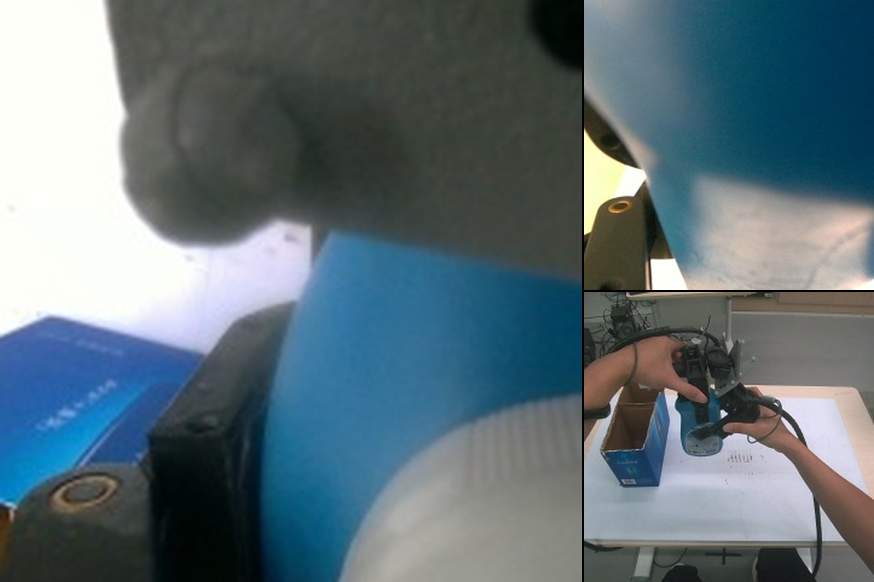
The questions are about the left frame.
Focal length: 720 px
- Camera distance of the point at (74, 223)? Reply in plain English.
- Seen from the camera, the point at (74, 223) lies at a depth of 41.7 centimetres.
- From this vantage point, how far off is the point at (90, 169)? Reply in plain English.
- Along the camera's viewing axis, the point at (90, 169) is 40.6 centimetres out.
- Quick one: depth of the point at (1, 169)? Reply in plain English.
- The range from the camera to the point at (1, 169) is 42.1 centimetres.
